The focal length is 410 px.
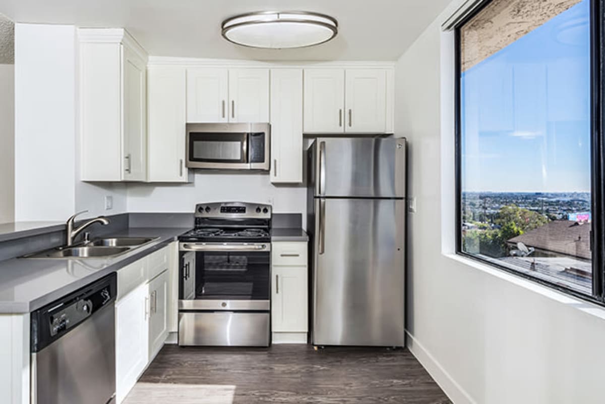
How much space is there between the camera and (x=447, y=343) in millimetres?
2521

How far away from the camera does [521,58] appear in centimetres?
186

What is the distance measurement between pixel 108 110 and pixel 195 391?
2.03 meters

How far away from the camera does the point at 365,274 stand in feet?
10.4

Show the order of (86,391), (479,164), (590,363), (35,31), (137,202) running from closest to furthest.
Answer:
(590,363), (86,391), (479,164), (35,31), (137,202)

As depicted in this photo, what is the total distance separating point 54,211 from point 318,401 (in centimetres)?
216

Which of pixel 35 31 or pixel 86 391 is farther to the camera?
pixel 35 31

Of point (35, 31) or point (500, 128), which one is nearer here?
point (500, 128)

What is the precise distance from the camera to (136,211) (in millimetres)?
3846

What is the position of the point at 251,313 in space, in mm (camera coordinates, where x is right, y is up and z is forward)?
(-400, -877, 3246)

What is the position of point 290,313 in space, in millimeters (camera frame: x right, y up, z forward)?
(-96, -897, 3318)

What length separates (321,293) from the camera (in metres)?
3.17

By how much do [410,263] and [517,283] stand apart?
4.90 feet

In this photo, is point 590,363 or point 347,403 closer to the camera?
point 590,363

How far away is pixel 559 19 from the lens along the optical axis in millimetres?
1588

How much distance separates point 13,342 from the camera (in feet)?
4.49

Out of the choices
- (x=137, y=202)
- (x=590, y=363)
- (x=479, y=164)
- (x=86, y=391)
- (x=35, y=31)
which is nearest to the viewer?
(x=590, y=363)

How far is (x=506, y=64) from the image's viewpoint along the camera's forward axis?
6.52ft

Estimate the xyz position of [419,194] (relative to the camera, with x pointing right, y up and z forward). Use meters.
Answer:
(0.86, 0.06, 3.01)

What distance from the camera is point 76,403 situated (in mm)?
1691

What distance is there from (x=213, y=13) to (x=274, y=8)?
0.40 m

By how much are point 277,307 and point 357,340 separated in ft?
2.23

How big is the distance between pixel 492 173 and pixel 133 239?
2419 mm
